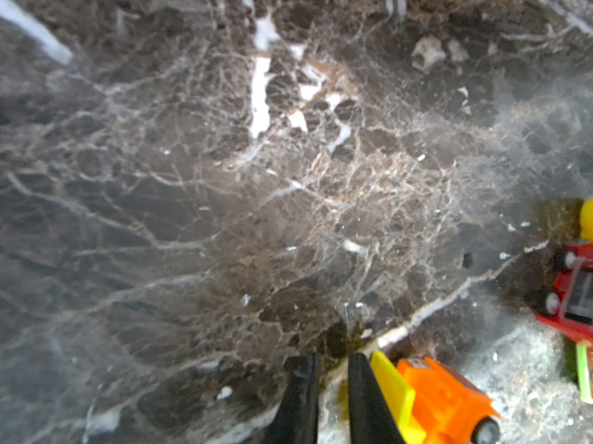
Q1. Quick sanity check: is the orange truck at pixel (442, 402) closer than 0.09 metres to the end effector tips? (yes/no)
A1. yes

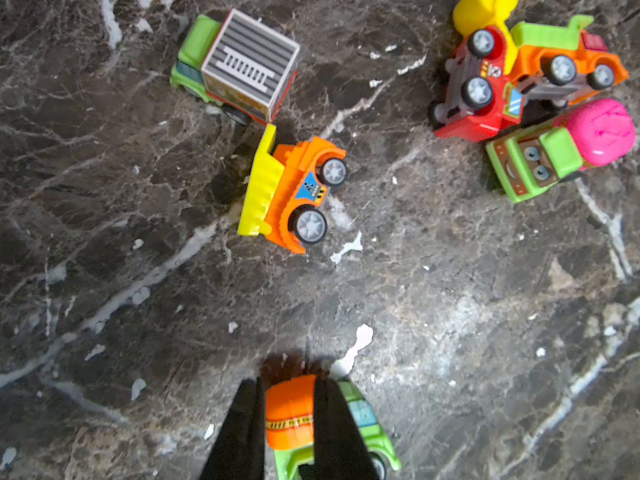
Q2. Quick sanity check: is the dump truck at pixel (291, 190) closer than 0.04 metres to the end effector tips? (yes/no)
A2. no

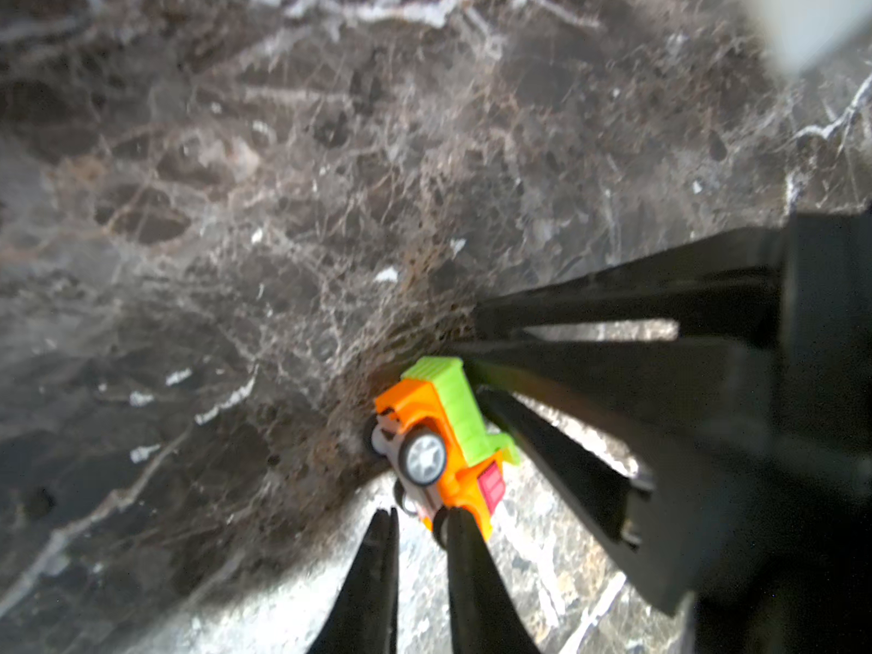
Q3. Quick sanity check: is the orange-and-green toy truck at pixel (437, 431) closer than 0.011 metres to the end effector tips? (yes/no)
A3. no

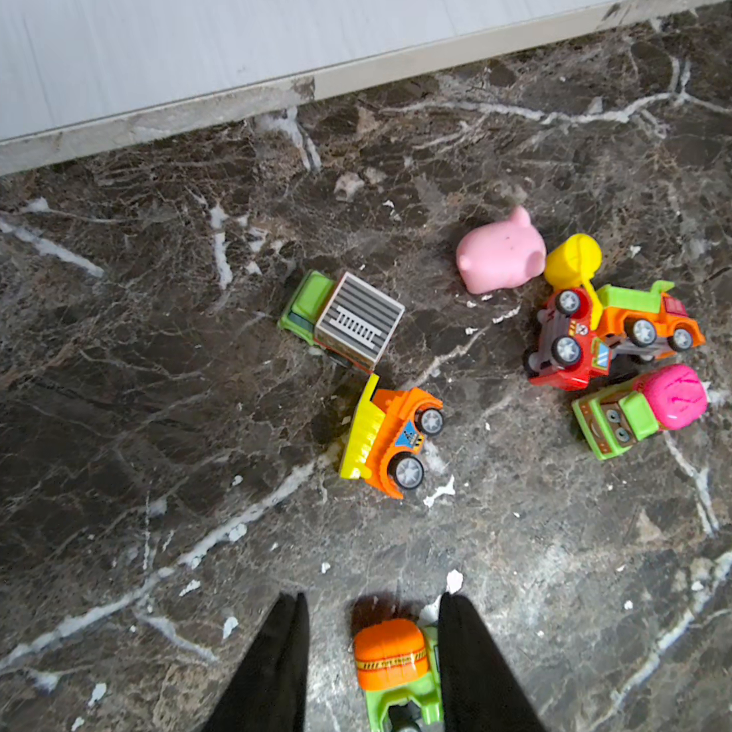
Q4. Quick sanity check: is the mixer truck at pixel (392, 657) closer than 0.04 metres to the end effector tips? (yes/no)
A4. no

